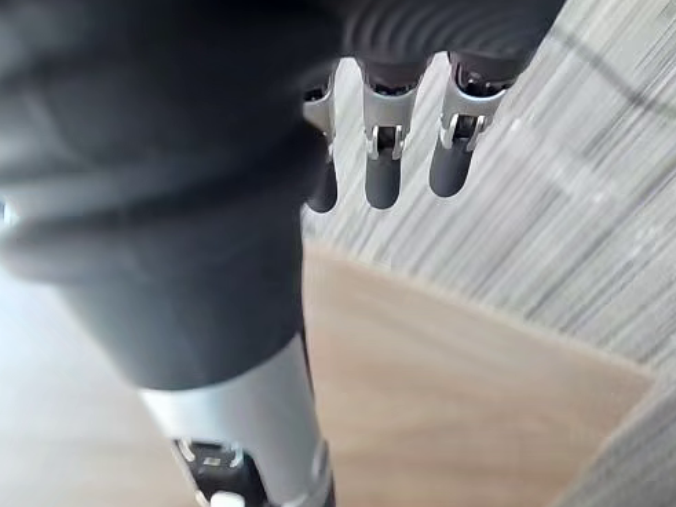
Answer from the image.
**Question:** Estimate the camera's range to the spot at (391, 393). A rough figure will do.
**Answer:** 36cm

**Question:** How far apart are the spot at (226, 25) and the spot at (391, 393) in real space, point to point? A rough figure will do.
**Answer:** 35cm

**Question:** Is the spot at (226, 25) nearer the camera than the spot at (50, 407), or is it the reverse?
**Answer:** the spot at (226, 25)

**Question:** Depth of the spot at (610, 243) from the viewer? A rough figure will do.
**Answer:** 72cm

